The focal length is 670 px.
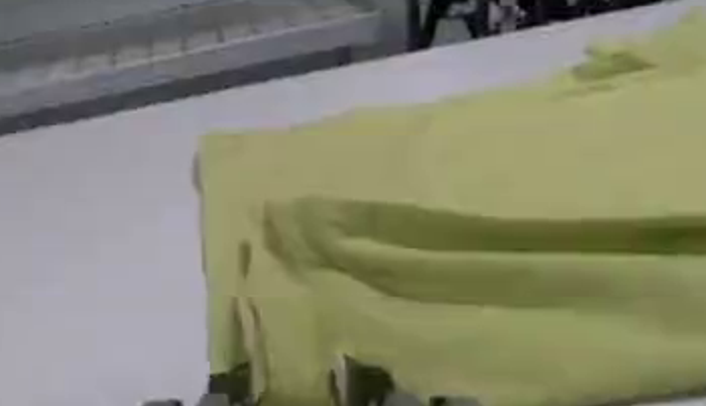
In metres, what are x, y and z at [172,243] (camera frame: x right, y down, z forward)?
(-0.096, 0.021, 0.342)

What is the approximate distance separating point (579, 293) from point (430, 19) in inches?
46.58

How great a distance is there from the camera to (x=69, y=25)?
1262 millimetres

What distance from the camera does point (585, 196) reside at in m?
0.337

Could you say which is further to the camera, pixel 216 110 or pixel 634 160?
pixel 216 110

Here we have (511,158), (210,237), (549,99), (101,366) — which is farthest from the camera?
(549,99)

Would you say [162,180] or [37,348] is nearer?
[37,348]

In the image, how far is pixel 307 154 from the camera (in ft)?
1.337

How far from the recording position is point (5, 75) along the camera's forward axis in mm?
1015

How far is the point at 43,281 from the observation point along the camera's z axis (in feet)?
1.044

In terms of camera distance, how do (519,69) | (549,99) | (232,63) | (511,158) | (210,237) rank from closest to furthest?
(210,237) → (511,158) → (549,99) → (519,69) → (232,63)

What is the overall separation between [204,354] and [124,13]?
1.184 meters

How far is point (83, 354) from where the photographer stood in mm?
264

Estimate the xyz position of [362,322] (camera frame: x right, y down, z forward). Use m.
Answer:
(0.003, 0.048, 0.267)

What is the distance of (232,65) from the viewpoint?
39.36 inches

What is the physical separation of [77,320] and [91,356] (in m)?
0.030

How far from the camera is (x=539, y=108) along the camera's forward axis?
1.439 ft

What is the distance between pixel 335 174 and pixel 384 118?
79 mm

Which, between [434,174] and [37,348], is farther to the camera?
[434,174]

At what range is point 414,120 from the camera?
43.8 centimetres

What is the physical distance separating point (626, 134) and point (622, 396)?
0.682ft

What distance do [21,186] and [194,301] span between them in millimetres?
217

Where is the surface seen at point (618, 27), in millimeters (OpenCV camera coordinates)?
(215, -144, 586)
